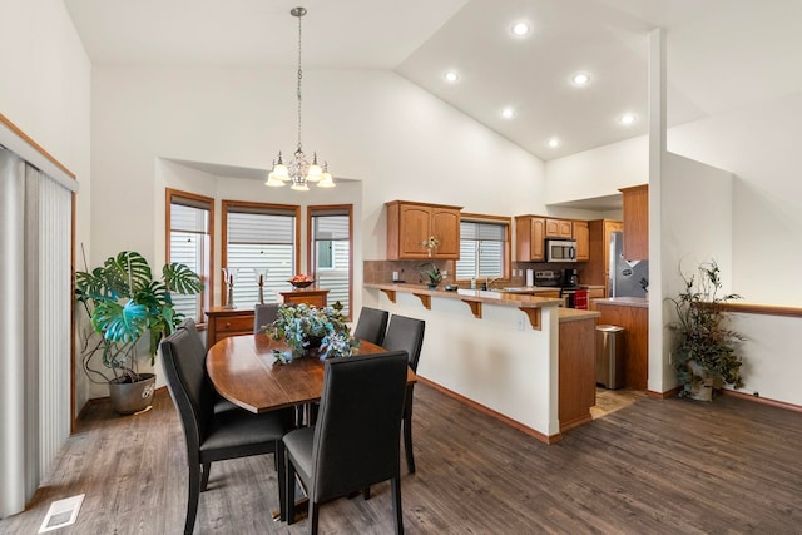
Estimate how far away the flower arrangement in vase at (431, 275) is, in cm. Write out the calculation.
Opposite edges: (433, 262), (433, 289)
True span: about 31.5 cm
Apparent span = 289 - 262 = 27 px
Focal length: about 400 px
Distance from the camera = focal length * true span / apparent span = 400 * 31.5 / 27 = 466.7 cm
